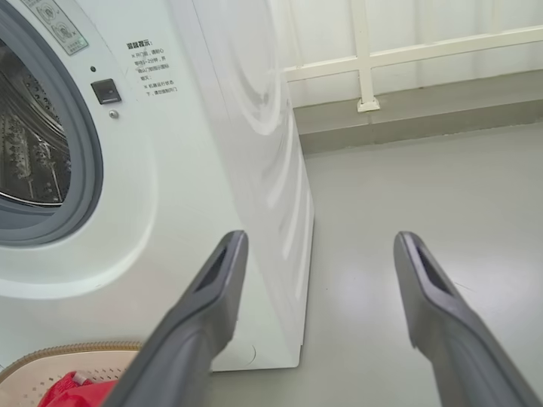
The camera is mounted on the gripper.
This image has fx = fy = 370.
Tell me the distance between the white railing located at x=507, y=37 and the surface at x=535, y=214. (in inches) About 28.1 inches.
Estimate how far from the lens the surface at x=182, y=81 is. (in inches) About 14.3 inches.
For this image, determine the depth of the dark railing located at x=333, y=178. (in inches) Not in the image.
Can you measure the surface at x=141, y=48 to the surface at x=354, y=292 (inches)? About 23.2 inches.
